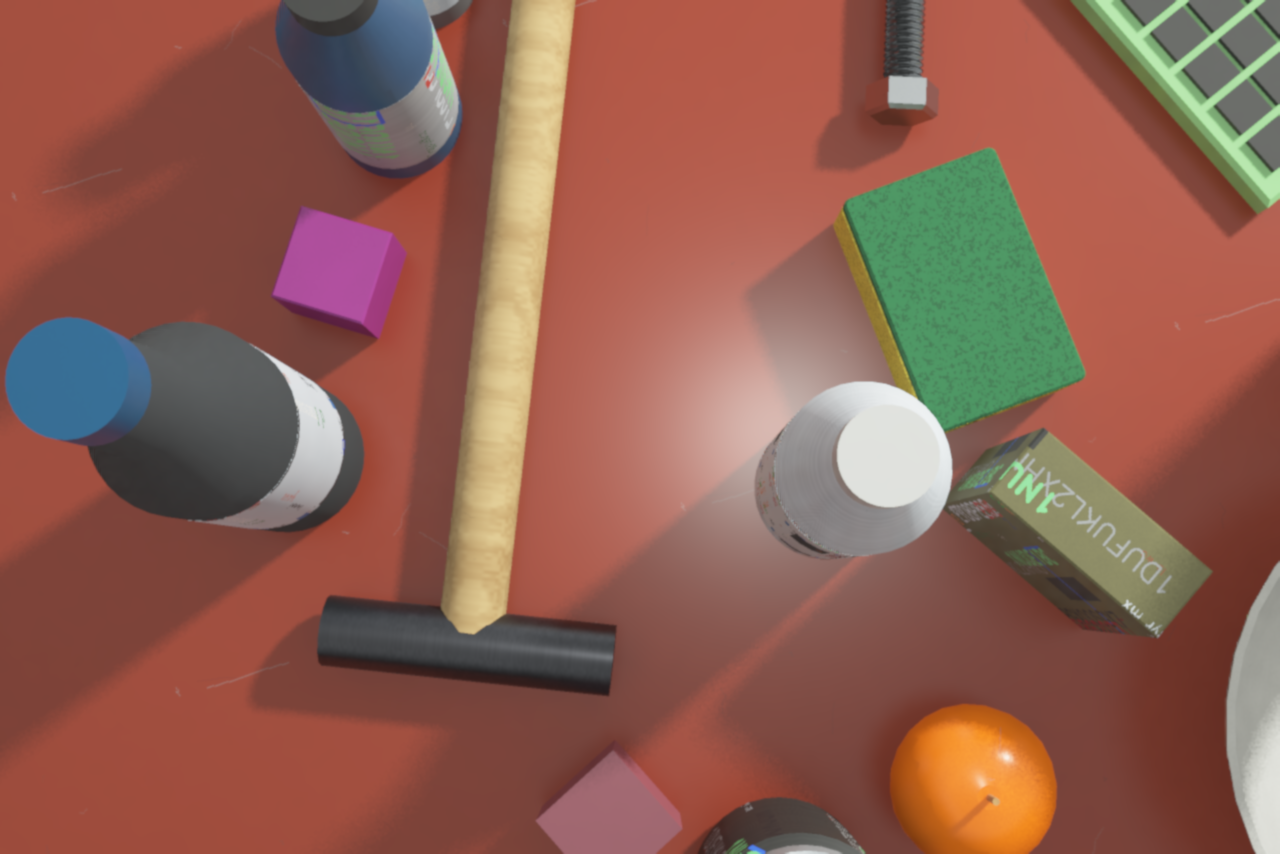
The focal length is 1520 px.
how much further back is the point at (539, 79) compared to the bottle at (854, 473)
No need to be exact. Close to 15 centimeters.
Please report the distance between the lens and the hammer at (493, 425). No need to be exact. The camera is 57 centimeters from the hammer at (493, 425).
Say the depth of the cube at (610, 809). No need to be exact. It's 55 centimeters away.
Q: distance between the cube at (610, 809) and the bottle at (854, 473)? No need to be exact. About 18 centimeters.
